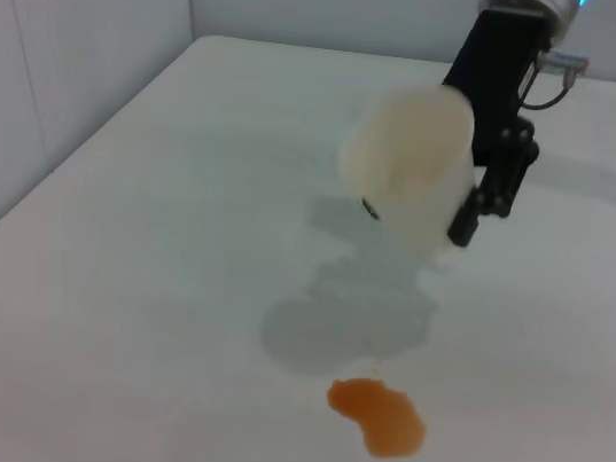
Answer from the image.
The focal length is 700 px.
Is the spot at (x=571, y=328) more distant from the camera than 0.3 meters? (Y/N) Y
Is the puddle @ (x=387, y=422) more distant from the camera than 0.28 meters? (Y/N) Y
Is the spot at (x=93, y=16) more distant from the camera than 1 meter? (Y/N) N
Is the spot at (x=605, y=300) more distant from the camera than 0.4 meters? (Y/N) Y
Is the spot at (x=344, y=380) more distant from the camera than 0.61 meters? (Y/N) N
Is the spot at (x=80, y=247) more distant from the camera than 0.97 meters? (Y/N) N
